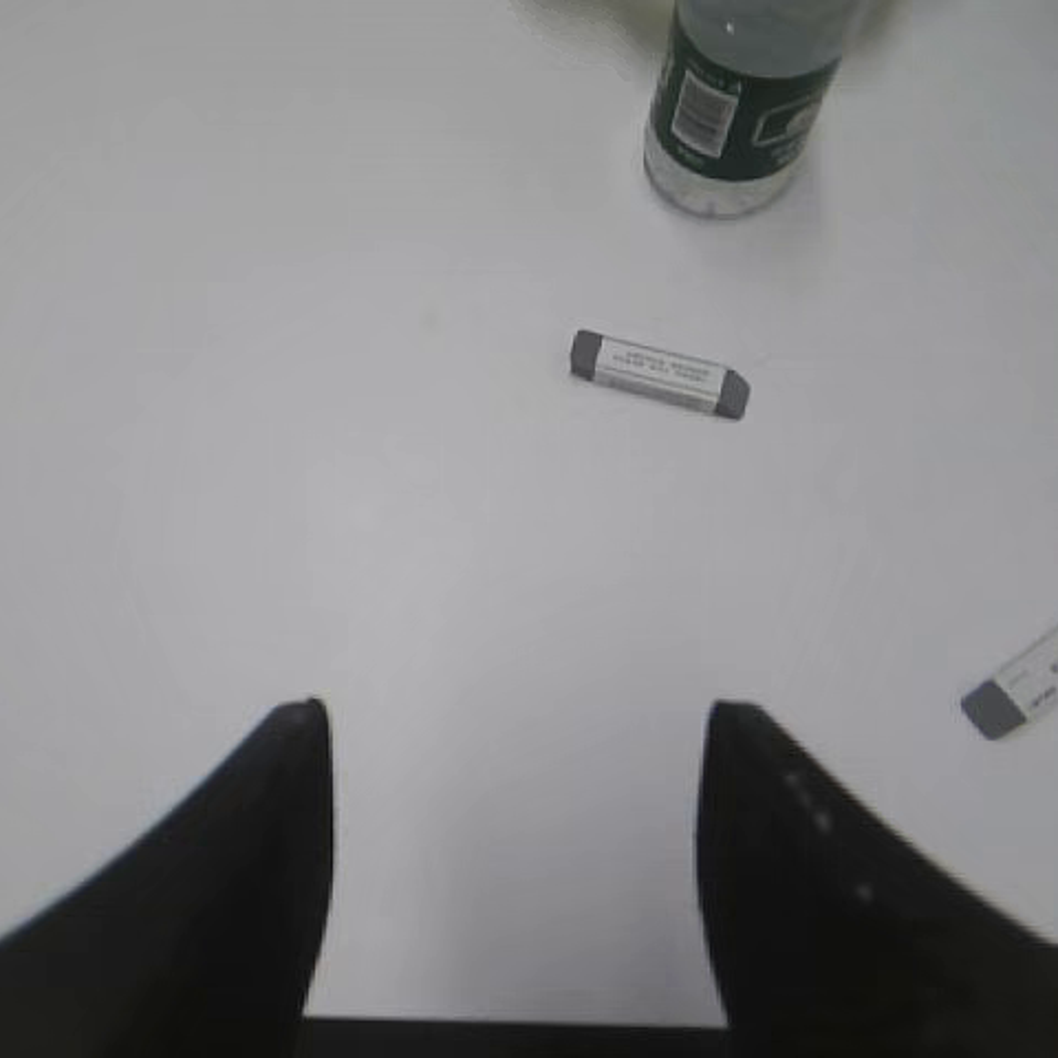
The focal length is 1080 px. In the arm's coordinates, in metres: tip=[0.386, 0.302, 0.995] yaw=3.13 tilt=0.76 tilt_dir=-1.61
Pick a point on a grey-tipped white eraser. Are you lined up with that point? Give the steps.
Grey-tipped white eraser: at (657, 371)
Going straight down, the gripper lands at: (475, 887)
Error right in the image ≈ 0.061 m
Error up in the image ≈ 0.173 m
Image right, in the arm's axes = (cos(yaw), sin(yaw)) = (cos(3.13), sin(3.13)) = (-1.000, 0.012)
Image up, in the arm's axes = (-sin(yaw), cos(yaw)) = (-0.012, -1.000)
Move = error right × image right + error up × image up = 0.061 × (-1.000, 0.012) + 0.173 × (-0.012, -1.000) = (-0.063, -0.172) m
Target = tip + move = (0.386, 0.302) + (-0.063, -0.172) = (0.323, 0.130) m
Length of the move = √((-0.063)² + (-0.172)²) = 0.183 m
Lined up (within 0.02 m)? 0.183 ≥ 0.02, so no
